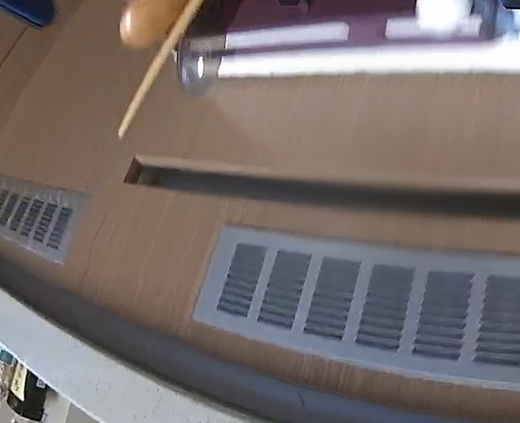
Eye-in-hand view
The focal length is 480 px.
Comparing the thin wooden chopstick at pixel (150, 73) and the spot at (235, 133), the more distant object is the spot at (235, 133).
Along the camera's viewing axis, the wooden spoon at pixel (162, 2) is 23.5 cm out.
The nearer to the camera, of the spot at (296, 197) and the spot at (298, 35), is the spot at (298, 35).
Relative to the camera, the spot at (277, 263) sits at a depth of 34.6 cm.
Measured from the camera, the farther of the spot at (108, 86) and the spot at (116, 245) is the spot at (108, 86).
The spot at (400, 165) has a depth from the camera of 33.1 cm.
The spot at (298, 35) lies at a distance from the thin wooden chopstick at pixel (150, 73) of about 9.5 cm.
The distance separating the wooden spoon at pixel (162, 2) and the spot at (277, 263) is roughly 19.2 cm.
